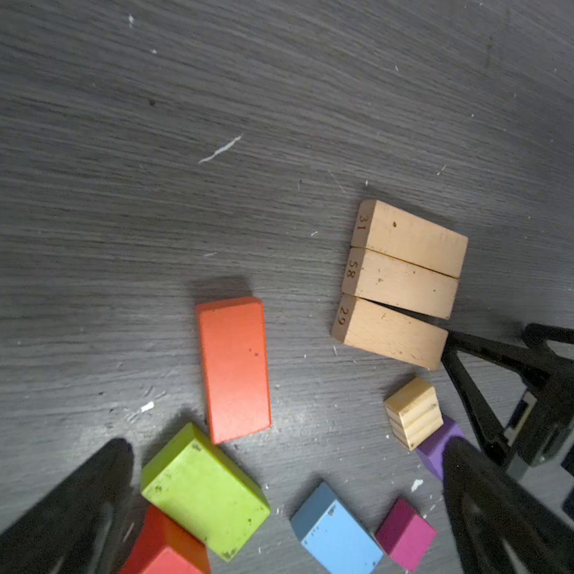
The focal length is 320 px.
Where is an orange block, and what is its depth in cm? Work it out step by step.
Position in the image: (231, 321)
Edge pixels: (228, 299), (243, 435)
Size in the image = √((243 − 228)² + (435 − 299)²) = 137 px
True size ≈ 6.1 cm
Distance from the camera = focal length × true size / size in the image = 320 × 6.1 / 137 = 14.2 cm
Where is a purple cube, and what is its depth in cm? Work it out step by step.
Position in the image: (403, 536)
Edge pixels: (384, 521), (427, 548)
Size in the image = √((427 − 384)² + (548 − 521)²) = 51 px
True size ≈ 3.3 cm
Distance from the camera = focal length × true size / size in the image = 320 × 3.3 / 51 = 20.7 cm
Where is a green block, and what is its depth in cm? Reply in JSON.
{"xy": [193, 483], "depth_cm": 14.5}
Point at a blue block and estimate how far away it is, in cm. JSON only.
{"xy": [330, 533], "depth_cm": 18.0}
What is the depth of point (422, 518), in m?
0.217
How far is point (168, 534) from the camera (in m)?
0.136
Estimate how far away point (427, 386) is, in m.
0.203
